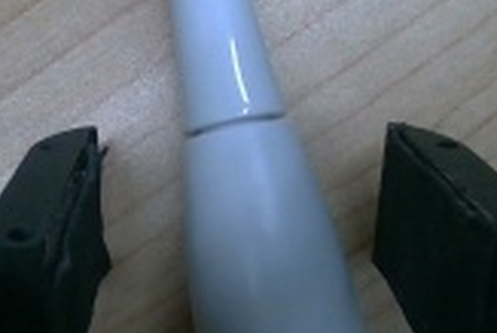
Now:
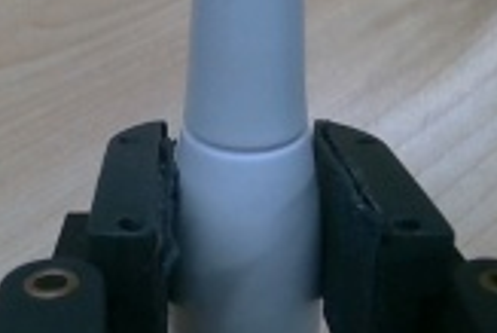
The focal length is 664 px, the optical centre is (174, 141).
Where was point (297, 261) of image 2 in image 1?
moved
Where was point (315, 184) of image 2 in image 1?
on the gripper
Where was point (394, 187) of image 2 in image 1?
on the gripper
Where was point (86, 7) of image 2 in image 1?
out of view
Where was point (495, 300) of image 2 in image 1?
on the gripper
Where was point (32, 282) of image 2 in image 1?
on the gripper
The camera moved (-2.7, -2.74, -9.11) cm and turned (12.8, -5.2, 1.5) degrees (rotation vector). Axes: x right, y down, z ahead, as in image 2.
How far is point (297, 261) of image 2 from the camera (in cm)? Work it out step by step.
Same point in image 1: it moved, so can't triangulate
Depth ≈ 9.3 cm
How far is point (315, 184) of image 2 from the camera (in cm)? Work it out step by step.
Same point in image 1: it moves with the camera, so can't triangulate
Depth ≈ 9.4 cm
